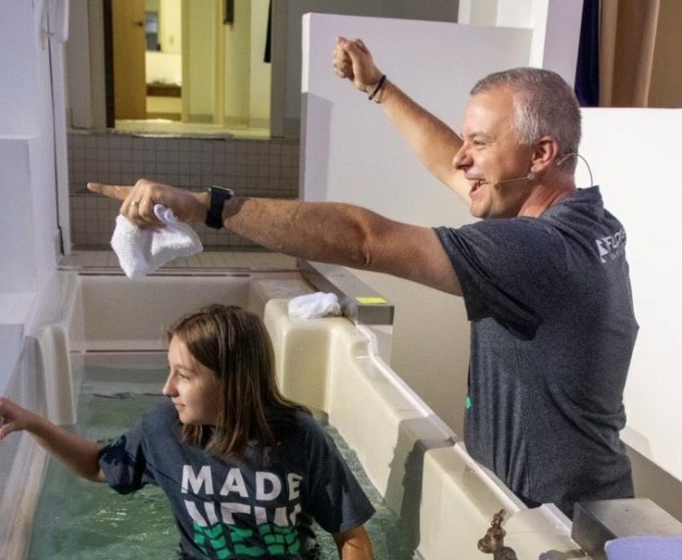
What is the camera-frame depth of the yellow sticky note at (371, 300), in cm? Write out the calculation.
Opposite edges: (356, 300), (386, 300)
True size across the line of sight ≈ 8.6 cm
Size in the image = 386 − 356 = 30 px
Focal length ≈ 750 px
Depth = focal length × true size / size in the image = 750 × 8.6 / 30 = 215.0 cm
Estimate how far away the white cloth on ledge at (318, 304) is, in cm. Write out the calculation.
Opposite edges: (287, 309), (339, 302)
True size across the line of sight ≈ 15.5 cm
Size in the image = √((339 − 287)² + (309 − 302)²) = 52 px
Depth = focal length × true size / size in the image = 750 × 15.5 / 52 = 223.6 cm
